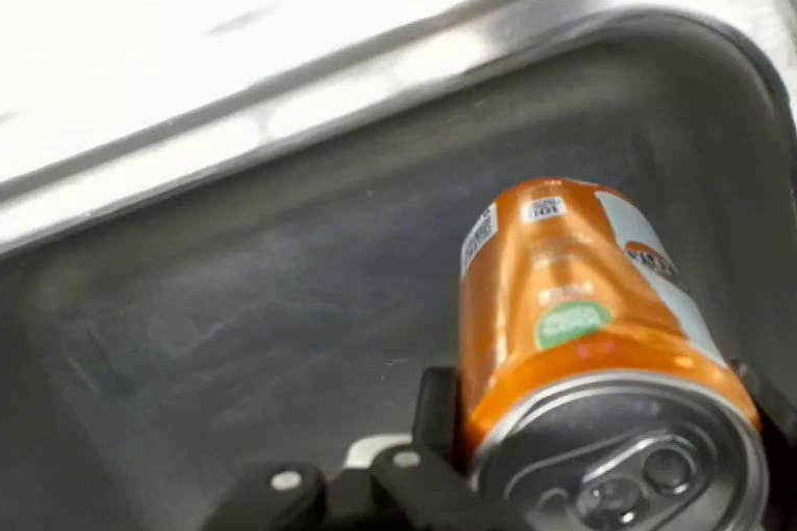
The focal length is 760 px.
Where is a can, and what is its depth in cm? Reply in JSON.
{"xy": [609, 432], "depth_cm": 13.6}
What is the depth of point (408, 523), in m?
0.109
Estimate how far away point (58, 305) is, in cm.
39.6
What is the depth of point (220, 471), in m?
0.451
